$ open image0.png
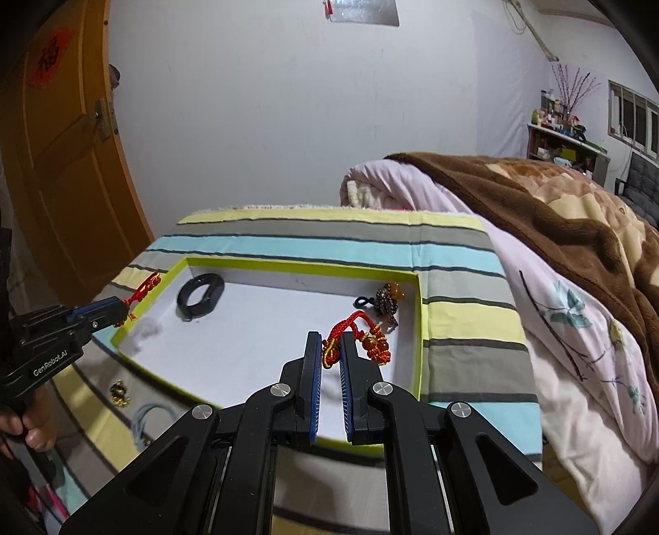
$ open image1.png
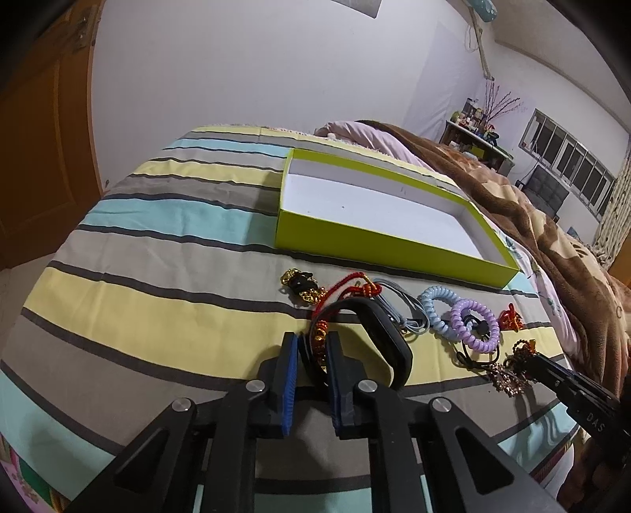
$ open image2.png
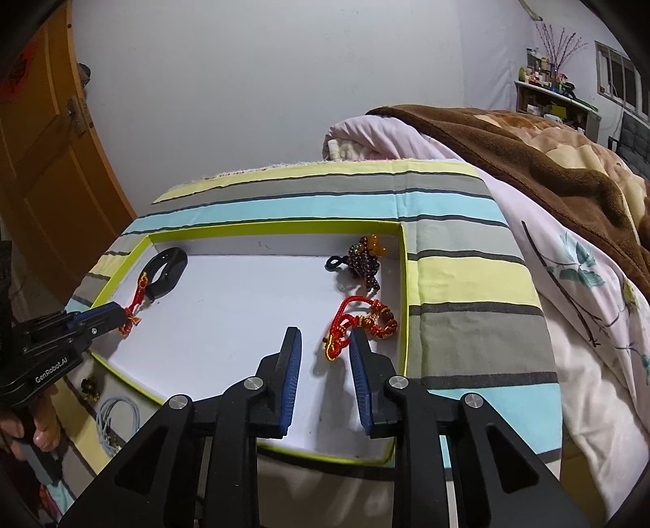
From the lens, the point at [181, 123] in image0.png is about 92.5 cm away.
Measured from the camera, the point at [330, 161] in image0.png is 125.6 cm away.
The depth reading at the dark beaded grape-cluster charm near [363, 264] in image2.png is 17.1 cm.
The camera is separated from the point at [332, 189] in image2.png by 29.1 cm.
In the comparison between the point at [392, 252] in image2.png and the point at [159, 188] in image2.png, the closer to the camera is the point at [392, 252] in image2.png.
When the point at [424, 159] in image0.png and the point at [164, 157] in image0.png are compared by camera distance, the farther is the point at [164, 157] in image0.png.
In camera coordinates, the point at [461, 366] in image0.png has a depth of 17.1 cm.
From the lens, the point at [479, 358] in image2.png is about 12.0 cm away.
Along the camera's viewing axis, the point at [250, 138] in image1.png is 36.2 cm out.
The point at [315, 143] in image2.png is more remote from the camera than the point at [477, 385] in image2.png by 109.0 cm.
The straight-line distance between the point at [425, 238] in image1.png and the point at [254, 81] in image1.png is 122.1 cm.
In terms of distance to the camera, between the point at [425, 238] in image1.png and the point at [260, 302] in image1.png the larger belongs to the point at [425, 238] in image1.png.
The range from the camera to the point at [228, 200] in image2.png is 32.7 cm.
